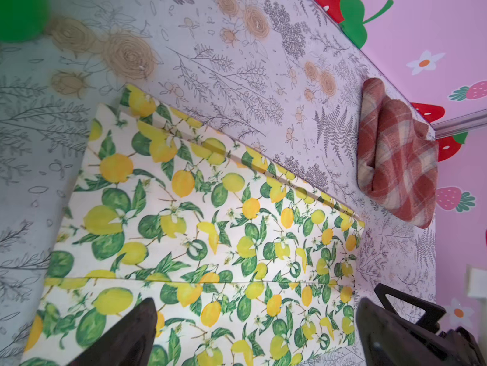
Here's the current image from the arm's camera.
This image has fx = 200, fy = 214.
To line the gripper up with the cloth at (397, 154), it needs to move 25.6 cm right.
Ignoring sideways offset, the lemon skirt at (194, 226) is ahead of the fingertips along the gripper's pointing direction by 11.3 cm.
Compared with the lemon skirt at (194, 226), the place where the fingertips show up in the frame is lower.
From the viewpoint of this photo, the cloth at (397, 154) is 37.0 cm away.
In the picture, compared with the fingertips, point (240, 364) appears lower.
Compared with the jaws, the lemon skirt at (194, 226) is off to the left.
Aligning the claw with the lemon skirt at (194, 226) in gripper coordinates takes 6.4 cm left and 3.7 cm down.
